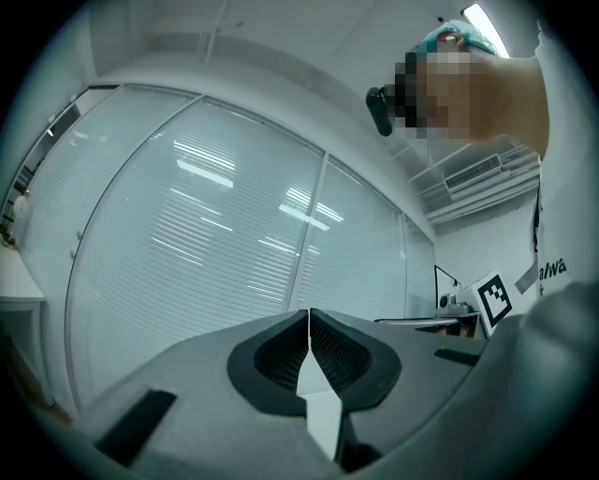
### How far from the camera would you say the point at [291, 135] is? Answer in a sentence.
Seen from the camera, the point at [291, 135] lies at a depth of 97.2 cm.

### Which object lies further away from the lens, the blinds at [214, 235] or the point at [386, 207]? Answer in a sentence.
Checking the blinds at [214, 235] against the point at [386, 207], the farther from the camera turns out to be the point at [386, 207].

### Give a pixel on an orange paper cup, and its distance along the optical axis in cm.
The camera can't see the orange paper cup from here.

